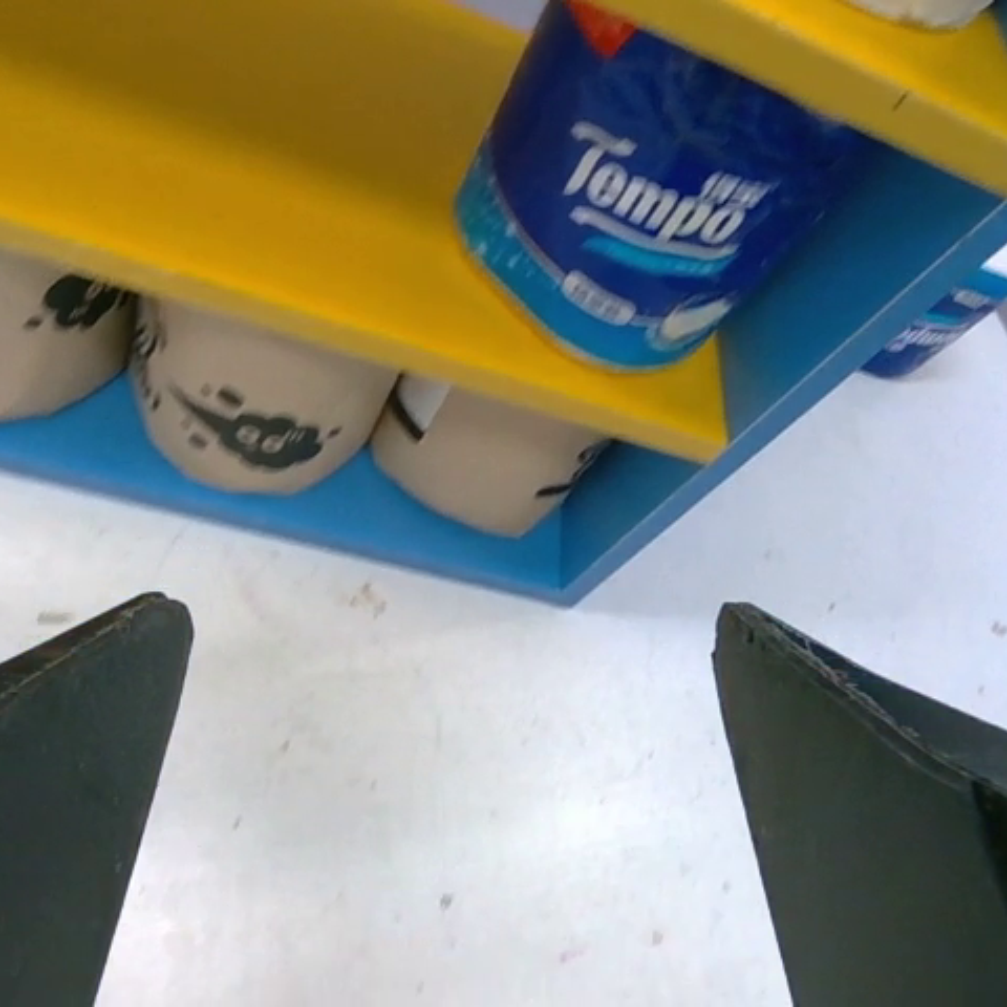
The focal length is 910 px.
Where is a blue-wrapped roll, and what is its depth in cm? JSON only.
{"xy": [653, 179], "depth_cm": 25.1}
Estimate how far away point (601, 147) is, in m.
0.25
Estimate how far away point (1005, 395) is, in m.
0.69
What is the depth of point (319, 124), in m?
0.32
